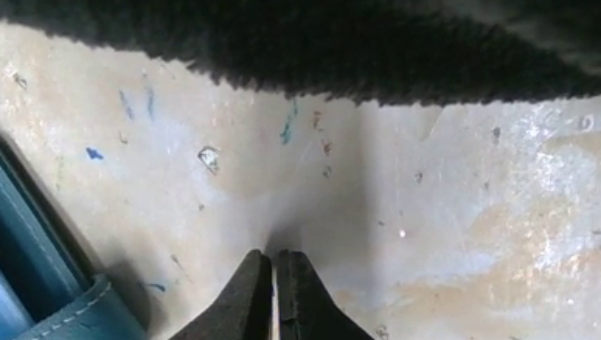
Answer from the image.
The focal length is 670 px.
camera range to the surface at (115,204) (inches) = 6.0
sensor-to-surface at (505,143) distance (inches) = 5.4
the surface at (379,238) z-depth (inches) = 5.8
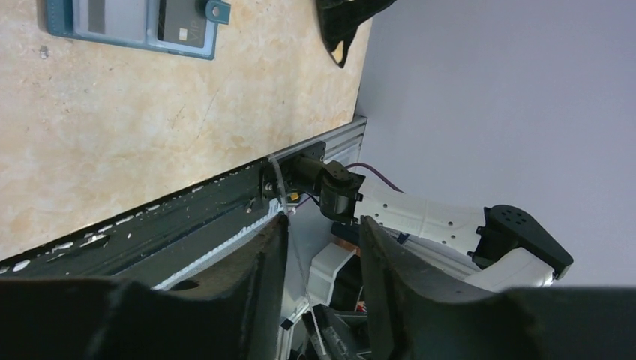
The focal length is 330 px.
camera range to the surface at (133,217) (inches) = 14.1
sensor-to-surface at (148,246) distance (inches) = 15.4
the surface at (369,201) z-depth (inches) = 20.2
